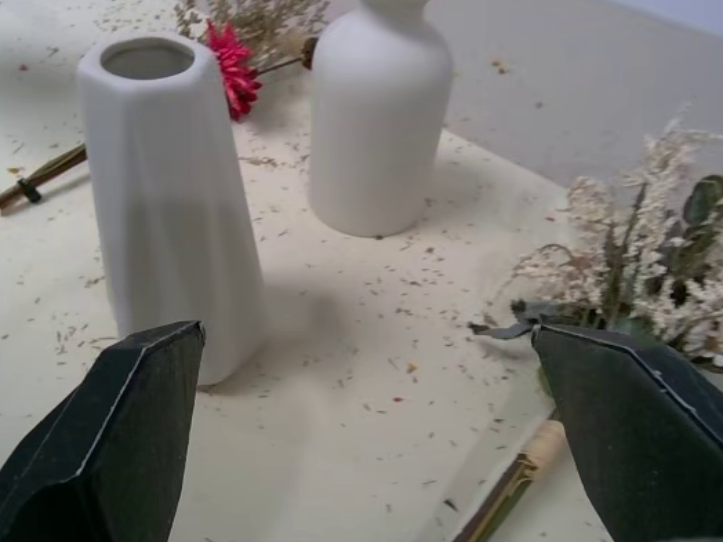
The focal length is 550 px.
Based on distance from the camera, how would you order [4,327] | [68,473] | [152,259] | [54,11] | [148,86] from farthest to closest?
[54,11]
[4,327]
[152,259]
[148,86]
[68,473]

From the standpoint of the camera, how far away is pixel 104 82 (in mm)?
161

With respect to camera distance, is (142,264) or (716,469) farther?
(142,264)

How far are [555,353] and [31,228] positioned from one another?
0.313m

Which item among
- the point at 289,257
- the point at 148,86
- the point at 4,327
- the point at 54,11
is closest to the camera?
the point at 148,86

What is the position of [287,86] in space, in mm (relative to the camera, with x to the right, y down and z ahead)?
(-61, -152, 451)

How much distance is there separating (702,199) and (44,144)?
400 millimetres

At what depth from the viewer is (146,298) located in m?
0.212

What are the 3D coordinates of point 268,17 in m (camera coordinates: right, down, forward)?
(-0.071, -0.194, 0.418)

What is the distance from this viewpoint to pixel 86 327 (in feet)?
0.884

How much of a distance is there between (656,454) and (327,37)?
26.2cm

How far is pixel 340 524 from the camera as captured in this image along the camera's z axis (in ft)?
0.729

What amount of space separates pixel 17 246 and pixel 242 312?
16.3cm

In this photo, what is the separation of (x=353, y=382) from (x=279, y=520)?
0.243 ft

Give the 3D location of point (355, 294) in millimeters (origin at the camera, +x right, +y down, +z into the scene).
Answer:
(-4, 13, 308)

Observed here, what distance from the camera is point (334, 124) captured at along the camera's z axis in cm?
29.3

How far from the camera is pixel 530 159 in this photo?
16.75 inches

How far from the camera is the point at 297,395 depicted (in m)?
0.259

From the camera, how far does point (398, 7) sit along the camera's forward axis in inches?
10.20

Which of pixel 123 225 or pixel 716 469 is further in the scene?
pixel 123 225

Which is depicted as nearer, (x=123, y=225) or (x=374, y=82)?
(x=123, y=225)

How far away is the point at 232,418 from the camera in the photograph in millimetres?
246

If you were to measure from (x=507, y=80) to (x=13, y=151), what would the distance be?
0.409m
